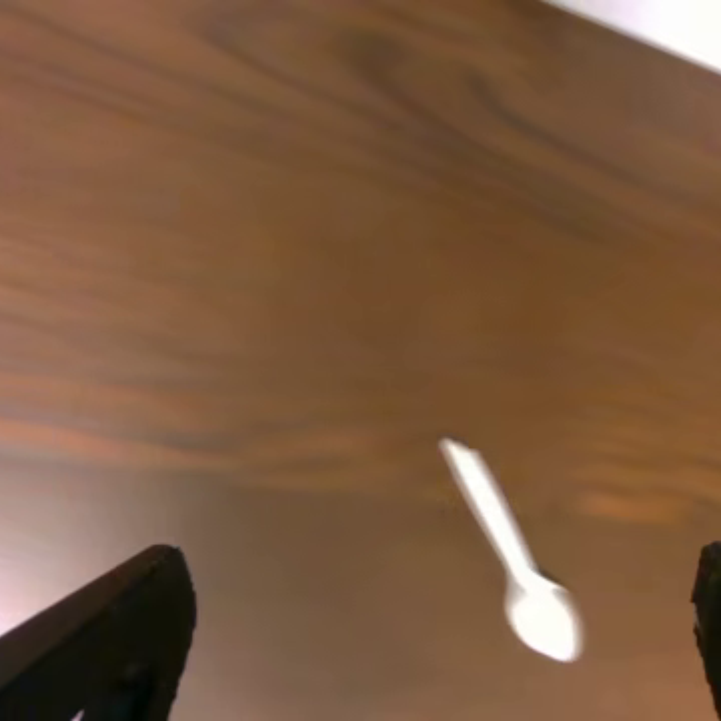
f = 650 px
### What is the current distance between the fingertips and the spoon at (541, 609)?
38.2 cm from the fingertips.

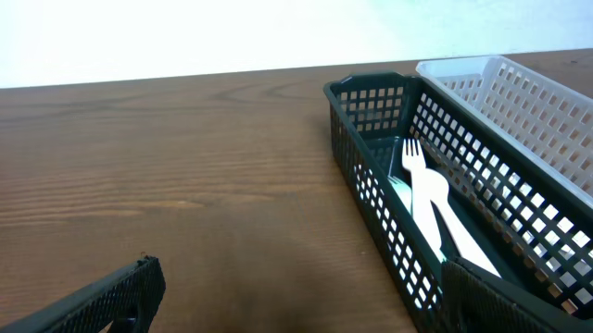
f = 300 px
### What is the current distance between the fingertips and the black basket at (387, 105)?
33.1 cm from the fingertips.

